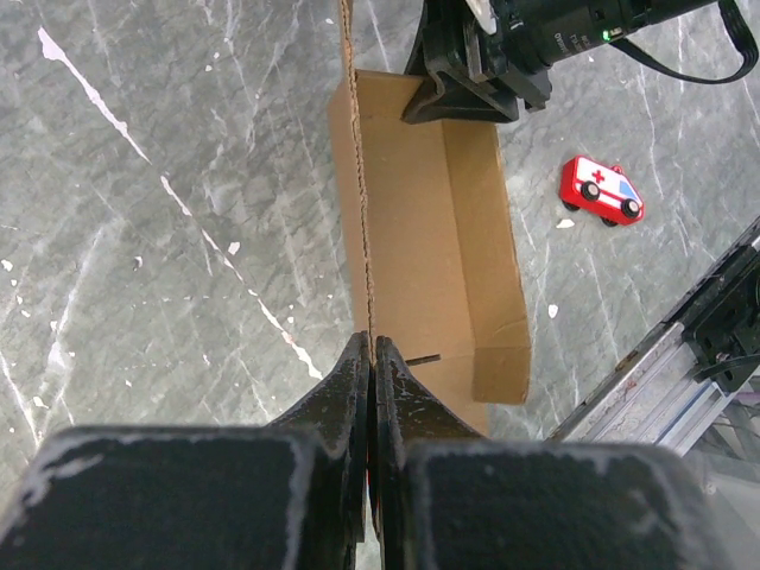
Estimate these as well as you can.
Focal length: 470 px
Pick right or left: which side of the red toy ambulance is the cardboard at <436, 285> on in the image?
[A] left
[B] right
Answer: A
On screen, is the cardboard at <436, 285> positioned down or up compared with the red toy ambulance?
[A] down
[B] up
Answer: A
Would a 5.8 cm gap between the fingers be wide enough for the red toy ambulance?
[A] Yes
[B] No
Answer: A
